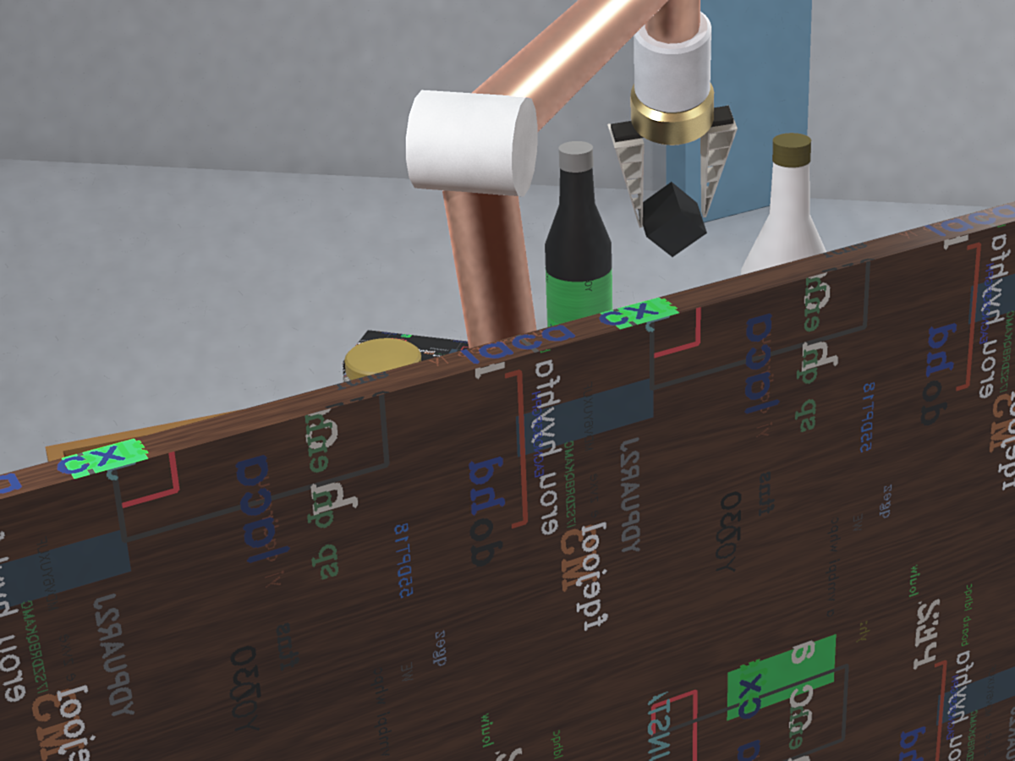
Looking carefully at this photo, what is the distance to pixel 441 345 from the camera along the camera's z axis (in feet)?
5.94

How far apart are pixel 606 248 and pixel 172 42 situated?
2616 millimetres

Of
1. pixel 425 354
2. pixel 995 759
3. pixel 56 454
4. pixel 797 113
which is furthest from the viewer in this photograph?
pixel 797 113

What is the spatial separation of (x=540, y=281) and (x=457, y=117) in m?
2.68

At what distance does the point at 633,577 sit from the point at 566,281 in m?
0.78

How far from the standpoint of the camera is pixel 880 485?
112.0 cm

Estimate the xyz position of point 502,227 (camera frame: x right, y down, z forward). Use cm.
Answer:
(-0.3, -9.0, 120.1)

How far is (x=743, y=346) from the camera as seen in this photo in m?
1.03

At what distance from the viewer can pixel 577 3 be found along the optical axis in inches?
54.73

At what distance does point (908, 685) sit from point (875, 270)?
28.4 cm

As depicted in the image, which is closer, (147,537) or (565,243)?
(147,537)

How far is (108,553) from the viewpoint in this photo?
91.1 centimetres

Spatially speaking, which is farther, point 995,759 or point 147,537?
point 995,759

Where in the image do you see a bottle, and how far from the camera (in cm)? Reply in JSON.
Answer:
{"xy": [577, 243], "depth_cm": 180.1}

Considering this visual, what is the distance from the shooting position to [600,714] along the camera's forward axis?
1095 mm

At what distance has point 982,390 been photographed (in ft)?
3.69

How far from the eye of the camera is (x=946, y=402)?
3.660 feet

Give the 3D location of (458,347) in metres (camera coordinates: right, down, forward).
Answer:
(-0.043, -0.030, 1.807)
